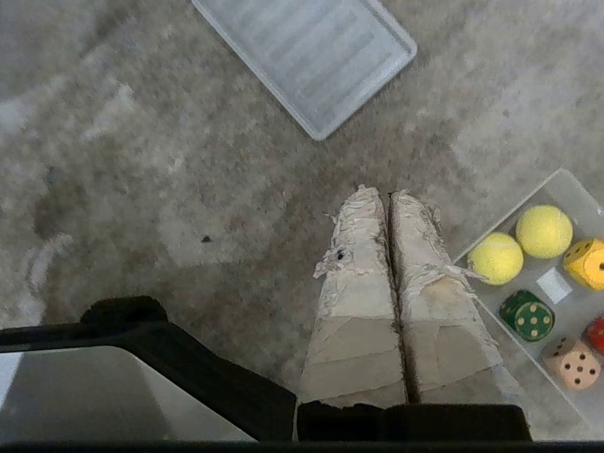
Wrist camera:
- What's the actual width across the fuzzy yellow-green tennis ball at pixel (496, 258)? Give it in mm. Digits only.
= 57
